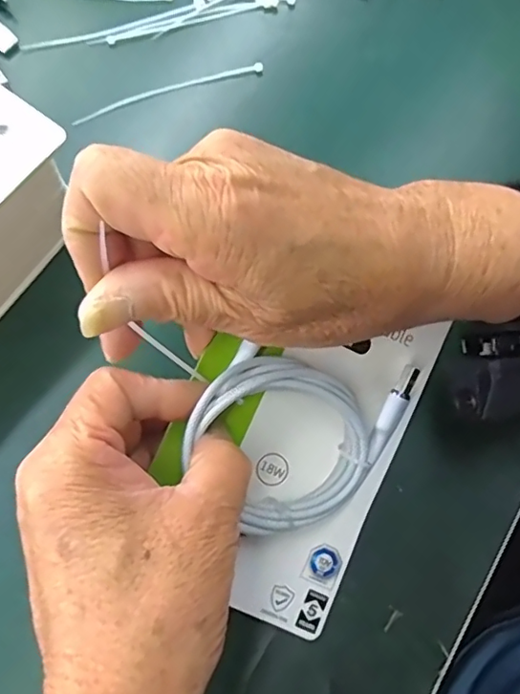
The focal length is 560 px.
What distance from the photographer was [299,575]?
25.1 centimetres

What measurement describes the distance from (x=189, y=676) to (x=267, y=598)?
0.083 meters

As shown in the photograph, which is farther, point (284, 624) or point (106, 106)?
point (106, 106)

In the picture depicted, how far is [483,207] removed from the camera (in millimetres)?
209

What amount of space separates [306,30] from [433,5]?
0.086 m

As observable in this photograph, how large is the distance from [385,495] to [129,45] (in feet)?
1.015

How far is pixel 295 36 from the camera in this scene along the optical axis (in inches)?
13.94

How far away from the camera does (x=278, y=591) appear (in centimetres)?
25.0

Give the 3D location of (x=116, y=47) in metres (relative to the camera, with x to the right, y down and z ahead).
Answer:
(-0.091, -0.189, 0.350)

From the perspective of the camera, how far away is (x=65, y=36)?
0.353 meters

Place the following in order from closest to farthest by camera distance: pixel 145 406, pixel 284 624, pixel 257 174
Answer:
pixel 257 174 → pixel 145 406 → pixel 284 624

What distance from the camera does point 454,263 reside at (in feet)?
0.649

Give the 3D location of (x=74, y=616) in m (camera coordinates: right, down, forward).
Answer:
(-0.056, 0.081, 0.167)

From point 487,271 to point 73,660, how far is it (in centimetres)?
18.6

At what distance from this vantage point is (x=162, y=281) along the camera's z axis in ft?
0.606

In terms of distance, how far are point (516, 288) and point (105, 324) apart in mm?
148

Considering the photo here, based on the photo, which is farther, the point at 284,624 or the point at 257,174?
the point at 284,624

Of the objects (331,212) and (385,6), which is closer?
(331,212)

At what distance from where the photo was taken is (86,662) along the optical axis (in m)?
0.163

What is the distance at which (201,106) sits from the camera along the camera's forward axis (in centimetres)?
33.6

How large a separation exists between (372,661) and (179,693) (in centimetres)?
11.6

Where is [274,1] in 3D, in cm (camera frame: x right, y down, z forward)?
(0.9, -22.1, 35.6)

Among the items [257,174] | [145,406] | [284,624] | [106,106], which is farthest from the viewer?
[106,106]
